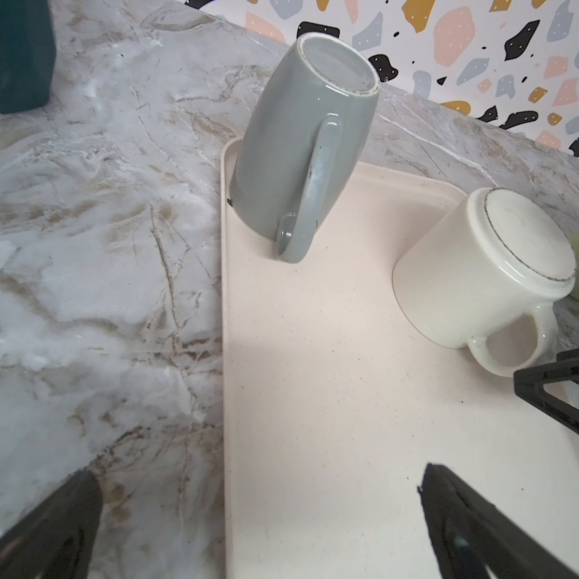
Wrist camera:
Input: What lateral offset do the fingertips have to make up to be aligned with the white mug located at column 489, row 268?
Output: 5 inches to the right
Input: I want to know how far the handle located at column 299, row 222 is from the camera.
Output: 7 inches
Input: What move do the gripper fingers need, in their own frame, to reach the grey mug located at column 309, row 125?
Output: 1 inch to the right, 3 inches up, 5 inches forward
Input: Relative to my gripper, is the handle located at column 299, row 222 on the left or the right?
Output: right
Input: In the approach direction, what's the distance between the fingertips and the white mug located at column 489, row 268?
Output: 5 inches
